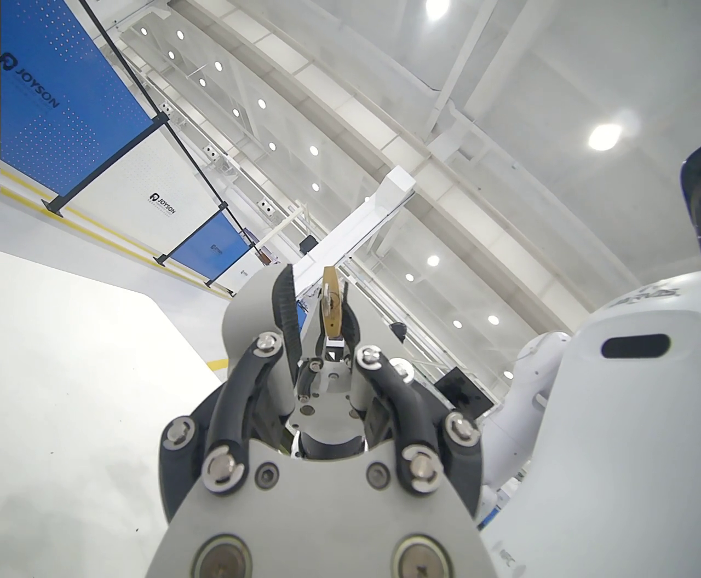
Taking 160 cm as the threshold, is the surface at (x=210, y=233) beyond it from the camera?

yes

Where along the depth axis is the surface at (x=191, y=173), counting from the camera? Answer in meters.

2.69 m

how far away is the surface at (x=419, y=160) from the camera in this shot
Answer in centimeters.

396 cm

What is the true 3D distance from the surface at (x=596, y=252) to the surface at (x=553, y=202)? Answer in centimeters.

81 cm

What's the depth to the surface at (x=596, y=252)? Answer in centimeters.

301 cm

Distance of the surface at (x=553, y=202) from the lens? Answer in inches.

118 in

